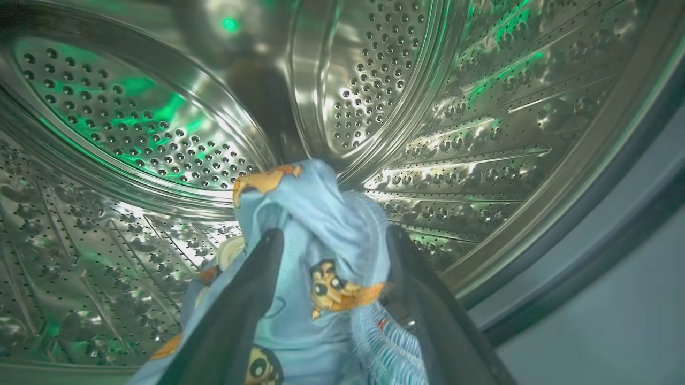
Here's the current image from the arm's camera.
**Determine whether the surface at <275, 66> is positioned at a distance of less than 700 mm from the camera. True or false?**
true

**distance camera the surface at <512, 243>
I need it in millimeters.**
134 mm or so.

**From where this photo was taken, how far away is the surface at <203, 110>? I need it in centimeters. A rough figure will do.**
Roughly 30 cm.

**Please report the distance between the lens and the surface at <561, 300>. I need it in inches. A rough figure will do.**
Looks like 4 in.

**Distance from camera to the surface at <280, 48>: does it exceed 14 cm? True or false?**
true

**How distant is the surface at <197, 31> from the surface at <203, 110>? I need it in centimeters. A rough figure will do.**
Looks like 8 cm.

